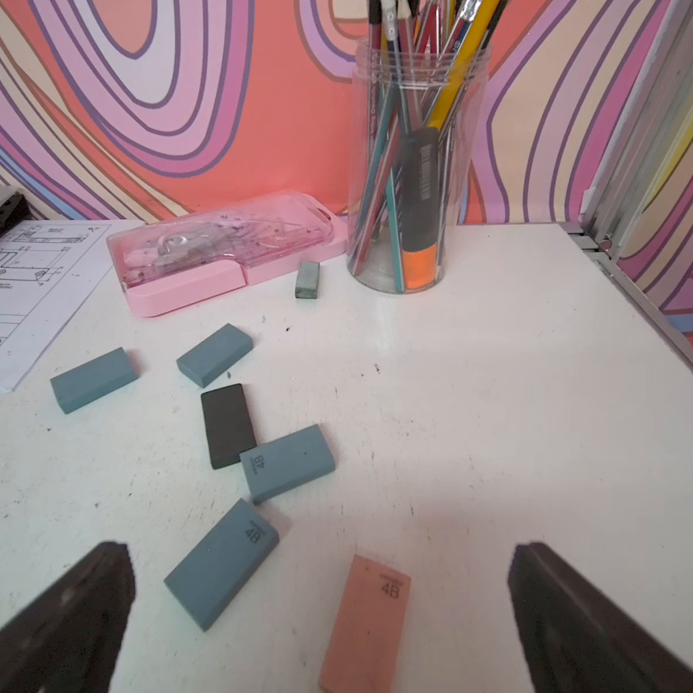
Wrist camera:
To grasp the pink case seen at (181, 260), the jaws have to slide left.
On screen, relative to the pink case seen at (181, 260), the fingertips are lower.
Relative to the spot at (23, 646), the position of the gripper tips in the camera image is higher.
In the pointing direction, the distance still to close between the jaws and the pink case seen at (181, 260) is 26.0 cm.
